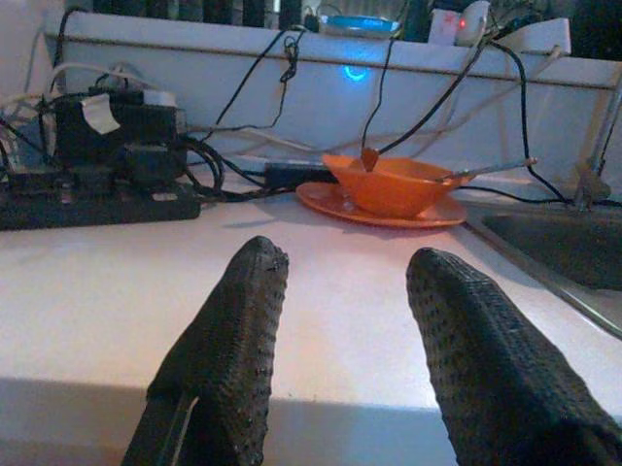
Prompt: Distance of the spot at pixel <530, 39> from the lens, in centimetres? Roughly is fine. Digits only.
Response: 58

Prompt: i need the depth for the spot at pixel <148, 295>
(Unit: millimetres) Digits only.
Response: 266

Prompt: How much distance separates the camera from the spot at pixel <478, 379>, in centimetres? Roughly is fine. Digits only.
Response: 6

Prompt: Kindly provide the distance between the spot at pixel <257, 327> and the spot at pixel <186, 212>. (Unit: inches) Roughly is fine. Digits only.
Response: 15

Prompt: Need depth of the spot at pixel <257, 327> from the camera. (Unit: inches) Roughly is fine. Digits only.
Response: 3

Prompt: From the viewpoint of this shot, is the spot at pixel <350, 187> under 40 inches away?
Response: Yes.

